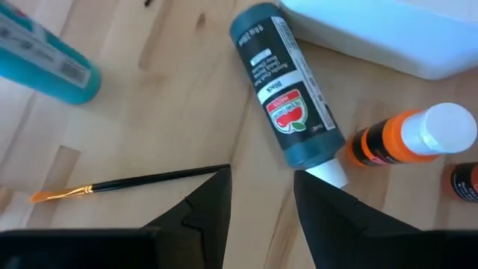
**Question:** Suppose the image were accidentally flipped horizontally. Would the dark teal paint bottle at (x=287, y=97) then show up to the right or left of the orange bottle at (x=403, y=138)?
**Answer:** right

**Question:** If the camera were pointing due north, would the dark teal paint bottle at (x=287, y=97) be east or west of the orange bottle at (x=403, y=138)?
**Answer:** west

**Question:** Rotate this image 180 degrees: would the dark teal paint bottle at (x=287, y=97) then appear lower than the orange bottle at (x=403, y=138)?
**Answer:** yes

